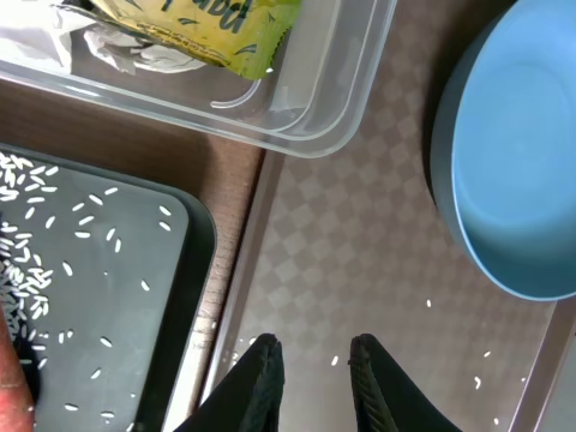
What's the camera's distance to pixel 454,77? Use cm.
22.1 cm
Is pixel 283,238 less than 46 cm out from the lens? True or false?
true
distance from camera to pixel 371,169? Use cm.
24.4 cm
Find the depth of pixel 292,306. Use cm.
24.6 cm
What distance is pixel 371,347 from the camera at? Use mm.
82 mm
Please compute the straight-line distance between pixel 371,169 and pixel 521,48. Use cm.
13.5 cm
